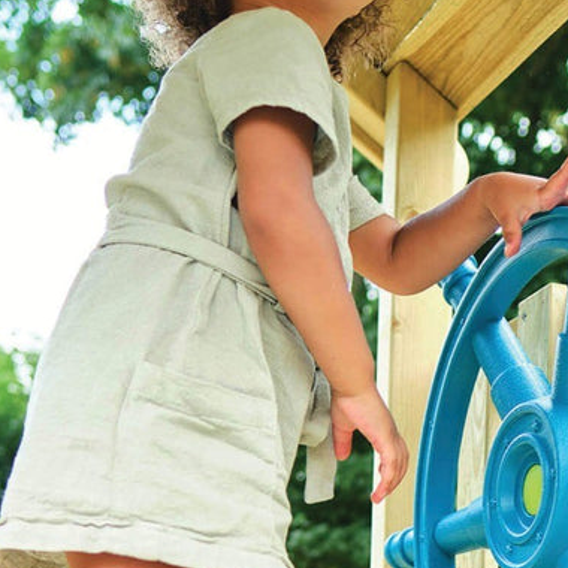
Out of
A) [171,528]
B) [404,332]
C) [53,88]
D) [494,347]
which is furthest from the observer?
[53,88]

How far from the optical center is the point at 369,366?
4.67ft

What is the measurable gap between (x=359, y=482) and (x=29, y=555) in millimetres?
5311

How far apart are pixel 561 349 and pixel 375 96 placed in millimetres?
1093

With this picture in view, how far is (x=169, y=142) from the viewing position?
153 cm

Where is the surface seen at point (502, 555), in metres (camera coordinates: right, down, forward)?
(0.21, 0.26, 1.39)

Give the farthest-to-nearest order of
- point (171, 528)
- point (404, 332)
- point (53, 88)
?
point (53, 88), point (404, 332), point (171, 528)

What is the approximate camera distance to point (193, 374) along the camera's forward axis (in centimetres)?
138

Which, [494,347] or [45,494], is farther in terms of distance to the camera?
[494,347]

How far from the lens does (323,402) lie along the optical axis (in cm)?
152

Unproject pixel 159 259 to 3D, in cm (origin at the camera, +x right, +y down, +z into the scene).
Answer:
(-12, -2, 144)

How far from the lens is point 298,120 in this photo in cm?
147

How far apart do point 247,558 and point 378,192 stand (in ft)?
18.7

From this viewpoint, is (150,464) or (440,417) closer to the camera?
(150,464)

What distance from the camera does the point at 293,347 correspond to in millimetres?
1483

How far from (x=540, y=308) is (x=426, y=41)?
22.8 inches

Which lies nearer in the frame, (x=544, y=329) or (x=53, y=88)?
(x=544, y=329)

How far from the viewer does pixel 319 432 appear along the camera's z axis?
1517 mm

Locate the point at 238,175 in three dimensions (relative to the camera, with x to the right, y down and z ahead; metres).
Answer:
(-0.05, -0.11, 1.45)

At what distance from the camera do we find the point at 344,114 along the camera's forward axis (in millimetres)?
1571

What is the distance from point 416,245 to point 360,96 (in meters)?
0.68

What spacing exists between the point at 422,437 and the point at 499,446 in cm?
27

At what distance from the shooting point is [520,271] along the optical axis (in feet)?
5.10
